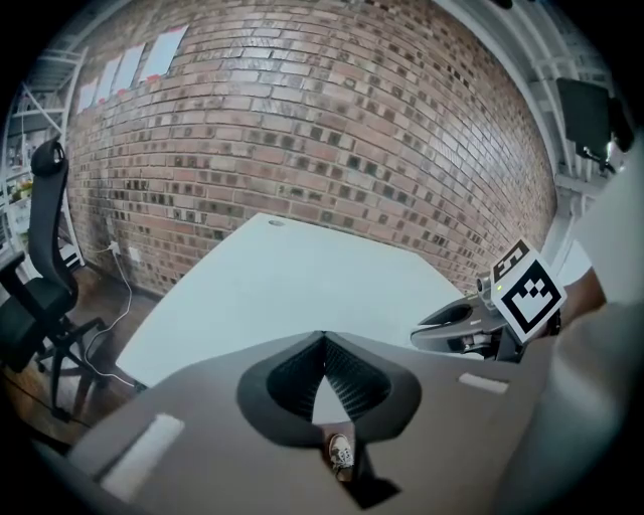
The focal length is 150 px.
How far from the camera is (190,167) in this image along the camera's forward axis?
450 mm

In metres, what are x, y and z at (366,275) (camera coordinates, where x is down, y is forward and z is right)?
(0.046, 0.361, 0.113)

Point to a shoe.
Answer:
(341, 454)

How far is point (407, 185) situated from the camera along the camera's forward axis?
1.895ft

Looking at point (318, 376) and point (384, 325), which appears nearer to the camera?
point (318, 376)

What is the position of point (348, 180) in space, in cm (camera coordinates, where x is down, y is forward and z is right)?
(-30.1, 55.6, 11.0)

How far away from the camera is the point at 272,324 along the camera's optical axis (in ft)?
0.57

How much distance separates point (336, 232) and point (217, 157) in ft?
1.85

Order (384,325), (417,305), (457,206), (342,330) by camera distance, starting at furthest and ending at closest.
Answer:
(457,206) > (417,305) > (384,325) > (342,330)

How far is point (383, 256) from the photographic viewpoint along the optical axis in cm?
52.1

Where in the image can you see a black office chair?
(45,283)

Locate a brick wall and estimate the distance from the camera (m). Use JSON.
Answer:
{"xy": [332, 132], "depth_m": 0.464}

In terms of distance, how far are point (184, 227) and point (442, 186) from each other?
1247 millimetres

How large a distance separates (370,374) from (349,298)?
0.21 meters

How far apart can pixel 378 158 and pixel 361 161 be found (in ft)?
0.24

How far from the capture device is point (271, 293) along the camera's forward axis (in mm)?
221

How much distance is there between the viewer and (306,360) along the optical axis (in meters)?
0.08

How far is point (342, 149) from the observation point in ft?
1.63

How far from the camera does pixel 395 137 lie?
479 mm

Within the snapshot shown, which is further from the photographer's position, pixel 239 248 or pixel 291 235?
pixel 291 235
